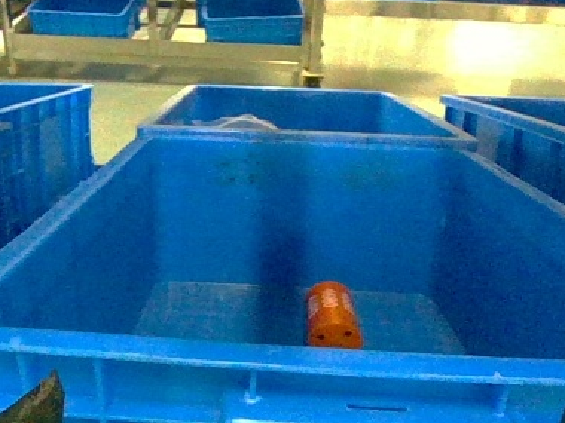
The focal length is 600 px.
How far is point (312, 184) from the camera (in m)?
0.59
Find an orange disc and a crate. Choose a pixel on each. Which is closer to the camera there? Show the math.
Orange disc: at (330, 316), depth ≈ 47.3 cm
Crate: at (552, 141), depth ≈ 65.1 cm
Comparison: 47.3 < 65.1
Closer: orange disc
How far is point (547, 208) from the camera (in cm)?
38.5
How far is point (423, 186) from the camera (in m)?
0.59
